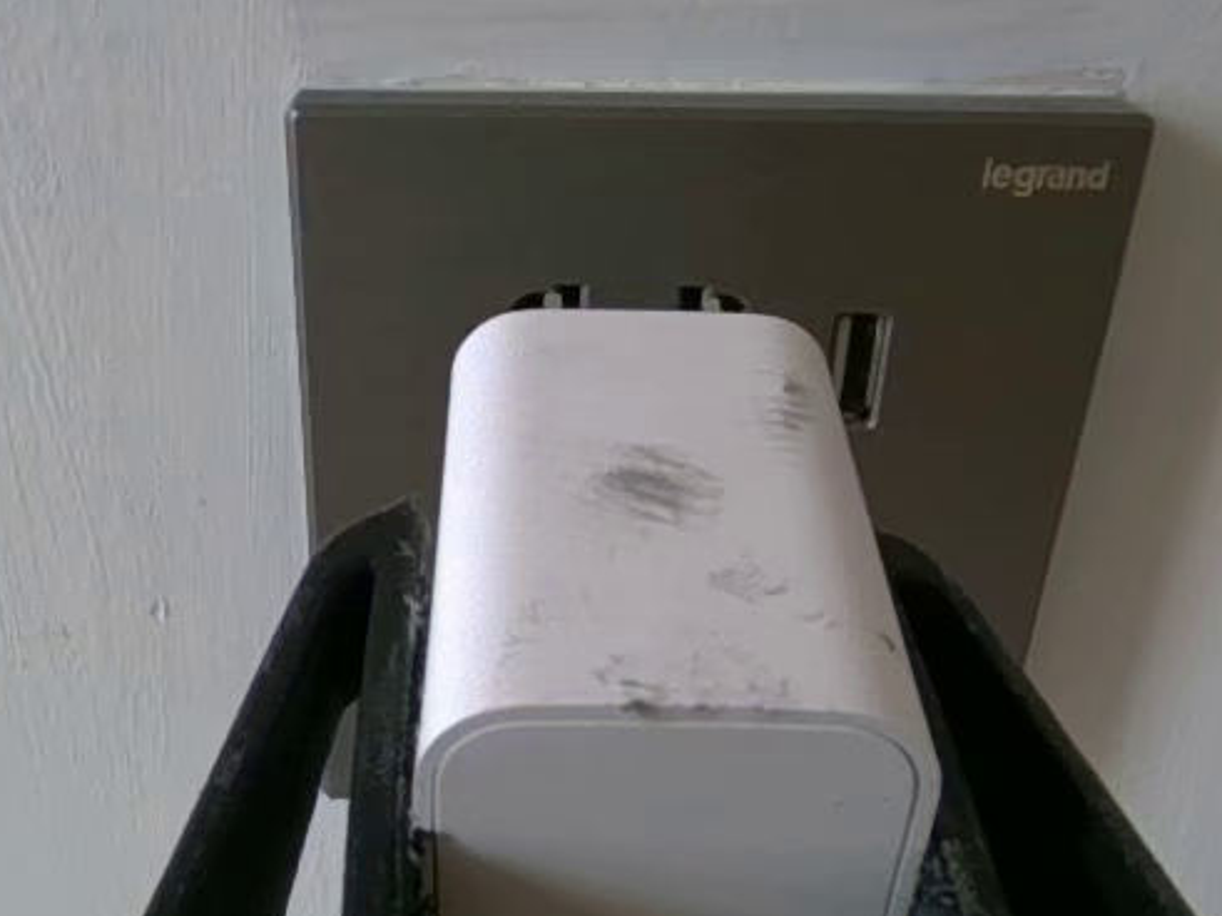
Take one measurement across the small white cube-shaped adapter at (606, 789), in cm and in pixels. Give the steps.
True size ≈ 3.0 cm
Edges: (416, 789), (937, 789)
Size in pixels = 937 - 416 = 521 px
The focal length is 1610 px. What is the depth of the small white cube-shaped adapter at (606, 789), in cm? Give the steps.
Distance from the camera = focal length × true size / size in pixels = 1610 × 3.0 / 521 = 9.3 cm
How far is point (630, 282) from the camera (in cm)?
16.5
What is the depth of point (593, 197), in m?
0.160
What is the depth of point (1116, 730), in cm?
20.5
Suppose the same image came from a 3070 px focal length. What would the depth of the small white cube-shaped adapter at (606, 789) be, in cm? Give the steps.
Distance from the camera = focal length × true size / size in pixels = 3070 × 3.0 / 521 = 17.7 cm
